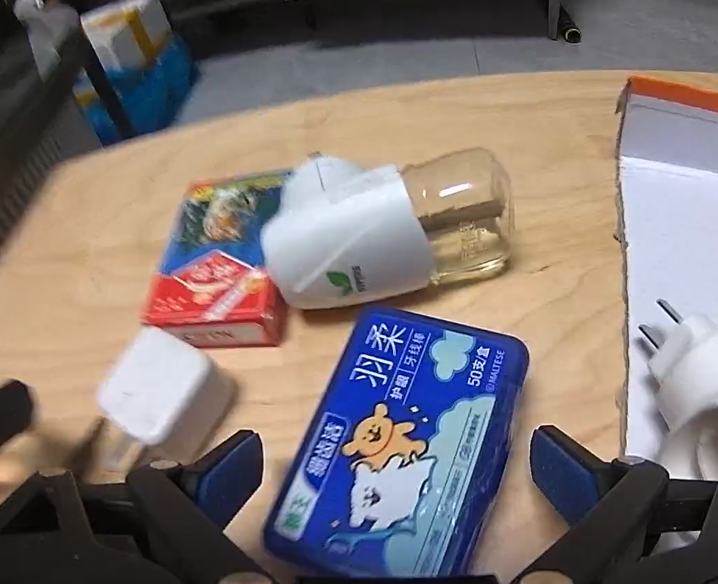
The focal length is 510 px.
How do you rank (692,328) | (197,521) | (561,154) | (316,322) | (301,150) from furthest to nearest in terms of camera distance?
1. (301,150)
2. (561,154)
3. (316,322)
4. (692,328)
5. (197,521)

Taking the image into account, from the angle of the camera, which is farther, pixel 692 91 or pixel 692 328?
pixel 692 91

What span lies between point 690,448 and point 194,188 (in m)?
0.23

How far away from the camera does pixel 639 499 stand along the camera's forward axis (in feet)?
0.23

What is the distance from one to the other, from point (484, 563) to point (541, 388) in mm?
63

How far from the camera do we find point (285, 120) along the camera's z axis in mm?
292

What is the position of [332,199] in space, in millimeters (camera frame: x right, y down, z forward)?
(-9, -31, 171)

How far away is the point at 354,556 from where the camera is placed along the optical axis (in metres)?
0.10

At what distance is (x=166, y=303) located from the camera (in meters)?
0.20

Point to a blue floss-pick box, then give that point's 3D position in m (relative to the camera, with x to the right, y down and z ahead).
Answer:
(407, 437), at (0.012, 0.037, 0.126)

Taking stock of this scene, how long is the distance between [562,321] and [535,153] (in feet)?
0.33

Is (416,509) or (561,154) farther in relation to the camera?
(561,154)

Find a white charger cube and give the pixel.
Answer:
[162, 388]

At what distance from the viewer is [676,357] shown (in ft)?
0.47

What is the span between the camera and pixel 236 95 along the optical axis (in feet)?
3.43

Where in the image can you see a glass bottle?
[365,237]

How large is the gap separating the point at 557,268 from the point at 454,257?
0.05 meters

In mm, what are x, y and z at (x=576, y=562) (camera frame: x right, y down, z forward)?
(29, 36, 57)

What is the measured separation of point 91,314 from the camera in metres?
0.23

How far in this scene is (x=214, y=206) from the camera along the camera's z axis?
0.747ft
